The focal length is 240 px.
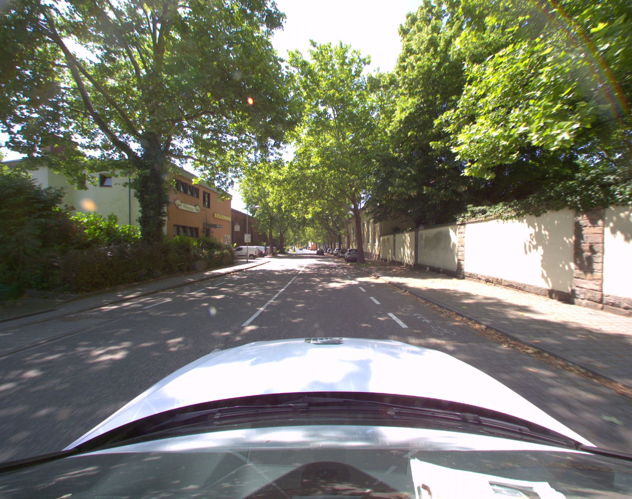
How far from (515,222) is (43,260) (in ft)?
50.2

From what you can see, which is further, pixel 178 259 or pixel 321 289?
pixel 178 259

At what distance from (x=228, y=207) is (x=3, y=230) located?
808 inches

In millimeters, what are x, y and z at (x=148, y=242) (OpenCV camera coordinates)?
(-8286, -281, 11380)

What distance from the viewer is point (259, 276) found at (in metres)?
13.4

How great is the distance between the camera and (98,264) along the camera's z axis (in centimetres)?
792

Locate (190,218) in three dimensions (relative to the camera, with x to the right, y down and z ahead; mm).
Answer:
(-10810, -2447, 19619)

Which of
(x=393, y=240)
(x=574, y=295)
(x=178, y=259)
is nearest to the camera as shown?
(x=574, y=295)

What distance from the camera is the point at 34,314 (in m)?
5.71

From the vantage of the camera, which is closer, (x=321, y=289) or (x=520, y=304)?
(x=520, y=304)

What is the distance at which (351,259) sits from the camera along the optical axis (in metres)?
27.2

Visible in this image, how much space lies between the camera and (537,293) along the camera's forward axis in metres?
6.87

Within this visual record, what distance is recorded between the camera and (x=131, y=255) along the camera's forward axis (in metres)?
9.34

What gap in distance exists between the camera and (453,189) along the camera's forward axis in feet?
41.8

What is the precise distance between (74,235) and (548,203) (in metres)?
17.0

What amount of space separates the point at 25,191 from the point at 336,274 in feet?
42.8

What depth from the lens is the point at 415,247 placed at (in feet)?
55.0

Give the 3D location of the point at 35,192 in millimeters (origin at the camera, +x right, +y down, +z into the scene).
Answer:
(-10676, -2055, 8851)

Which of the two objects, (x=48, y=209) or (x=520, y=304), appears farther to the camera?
(x=48, y=209)

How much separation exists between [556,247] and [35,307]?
1403cm

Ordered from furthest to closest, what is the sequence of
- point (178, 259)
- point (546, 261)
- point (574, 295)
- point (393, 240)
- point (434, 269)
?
point (393, 240) → point (434, 269) → point (178, 259) → point (546, 261) → point (574, 295)

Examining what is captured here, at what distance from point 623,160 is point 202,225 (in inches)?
946

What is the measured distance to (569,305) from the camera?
5631mm
